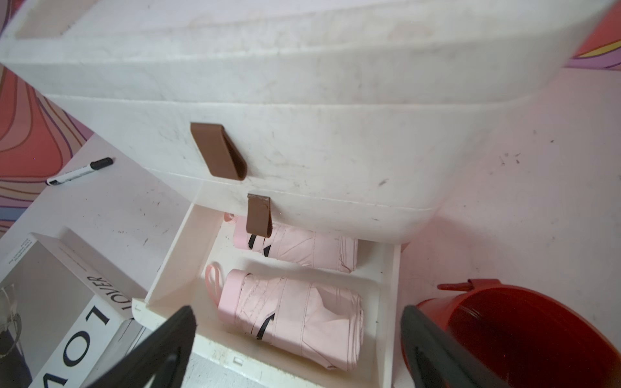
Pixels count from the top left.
Input: Is the red bucket at pixel (524, 329) found on the right side of the jaws from the camera's view?
Output: yes
Input: How far is the red bucket at pixel (524, 329) in front of your fingers, counting only the gripper's forward direction (metres)?
Output: 0.048
